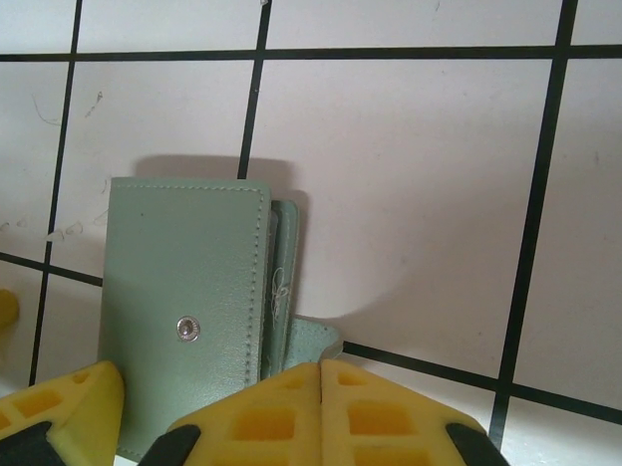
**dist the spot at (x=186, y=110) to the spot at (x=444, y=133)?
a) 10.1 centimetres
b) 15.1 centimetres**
a)

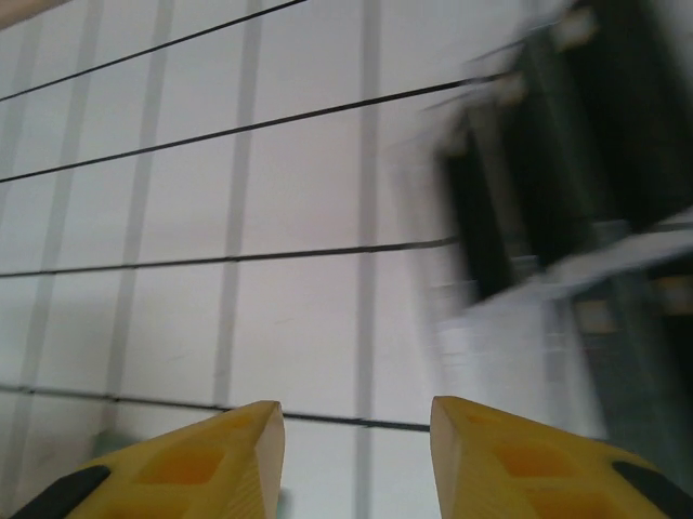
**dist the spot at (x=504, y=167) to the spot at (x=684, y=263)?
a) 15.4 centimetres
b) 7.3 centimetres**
b)

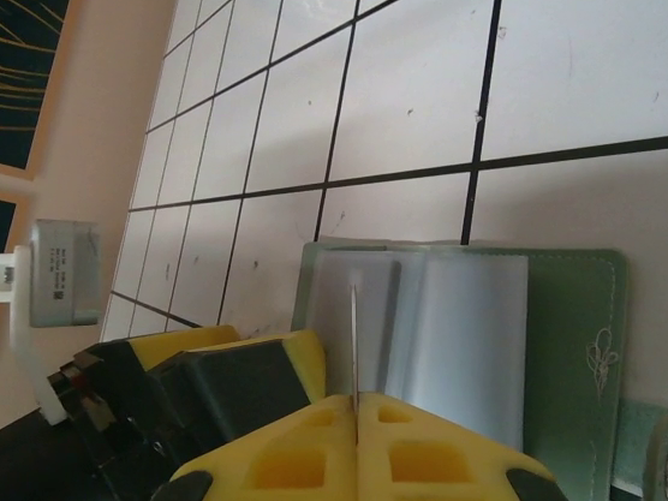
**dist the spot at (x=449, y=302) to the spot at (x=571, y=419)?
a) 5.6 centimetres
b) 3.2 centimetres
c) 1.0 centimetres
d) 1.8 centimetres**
a)

